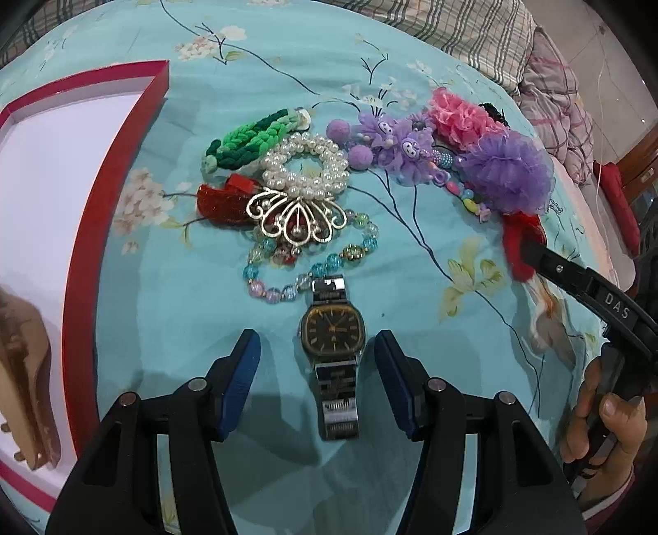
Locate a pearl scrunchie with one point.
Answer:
(306, 169)

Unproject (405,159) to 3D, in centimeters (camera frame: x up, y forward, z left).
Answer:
(7.4, 15.3, -6.0)

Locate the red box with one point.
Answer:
(82, 231)

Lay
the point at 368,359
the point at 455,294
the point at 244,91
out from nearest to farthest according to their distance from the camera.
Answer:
the point at 368,359, the point at 455,294, the point at 244,91

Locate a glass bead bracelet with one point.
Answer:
[317,268]

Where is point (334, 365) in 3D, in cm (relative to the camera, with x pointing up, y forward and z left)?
(-4.1, 10.4, -0.8)

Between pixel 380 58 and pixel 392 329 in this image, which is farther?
pixel 380 58

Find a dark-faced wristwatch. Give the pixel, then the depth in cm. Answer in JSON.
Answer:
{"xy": [332, 332], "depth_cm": 11.1}

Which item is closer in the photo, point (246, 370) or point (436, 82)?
point (246, 370)

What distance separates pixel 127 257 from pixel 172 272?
0.088 feet

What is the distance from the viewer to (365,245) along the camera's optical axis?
0.137 metres

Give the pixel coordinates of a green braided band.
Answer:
(255, 138)

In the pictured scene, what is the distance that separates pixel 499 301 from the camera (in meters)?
0.142

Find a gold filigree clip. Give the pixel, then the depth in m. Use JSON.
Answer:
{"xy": [297, 216], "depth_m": 0.127}

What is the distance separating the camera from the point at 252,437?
0.093m

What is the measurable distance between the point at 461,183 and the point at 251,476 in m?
0.232

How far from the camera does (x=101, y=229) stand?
0.293 ft

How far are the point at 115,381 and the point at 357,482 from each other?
123mm

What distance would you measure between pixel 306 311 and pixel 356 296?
1.04 inches

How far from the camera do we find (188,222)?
12.0 centimetres

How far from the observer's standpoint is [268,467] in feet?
0.288

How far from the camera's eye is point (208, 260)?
0.389ft

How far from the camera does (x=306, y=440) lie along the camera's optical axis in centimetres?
9.8
